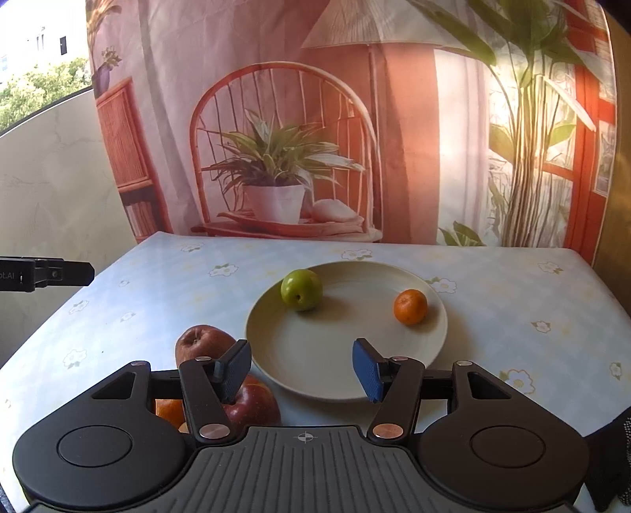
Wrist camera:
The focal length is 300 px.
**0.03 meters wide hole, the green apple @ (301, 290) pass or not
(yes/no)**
No

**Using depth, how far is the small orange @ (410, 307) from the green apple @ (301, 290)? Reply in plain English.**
The distance is about 0.111 meters.

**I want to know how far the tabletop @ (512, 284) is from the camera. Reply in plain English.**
Close to 0.311 meters.

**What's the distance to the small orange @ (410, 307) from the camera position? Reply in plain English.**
Looks like 0.268 meters.

